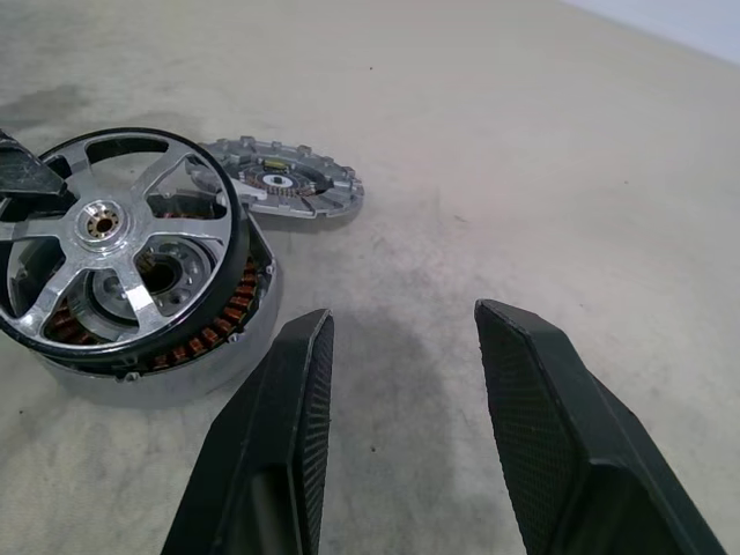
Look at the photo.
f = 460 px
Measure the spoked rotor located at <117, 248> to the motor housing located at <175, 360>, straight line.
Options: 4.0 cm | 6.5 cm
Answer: 4.0 cm
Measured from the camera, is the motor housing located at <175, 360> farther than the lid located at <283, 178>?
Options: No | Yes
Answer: No
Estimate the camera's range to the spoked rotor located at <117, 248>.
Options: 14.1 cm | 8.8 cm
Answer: 14.1 cm
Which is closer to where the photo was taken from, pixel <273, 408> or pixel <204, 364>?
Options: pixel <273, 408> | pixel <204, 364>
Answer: pixel <273, 408>
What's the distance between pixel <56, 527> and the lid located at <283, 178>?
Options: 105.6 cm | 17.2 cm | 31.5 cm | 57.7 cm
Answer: 17.2 cm
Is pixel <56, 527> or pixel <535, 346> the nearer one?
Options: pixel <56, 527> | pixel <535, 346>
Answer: pixel <535, 346>
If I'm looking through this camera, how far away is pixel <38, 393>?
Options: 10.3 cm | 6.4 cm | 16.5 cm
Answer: 16.5 cm
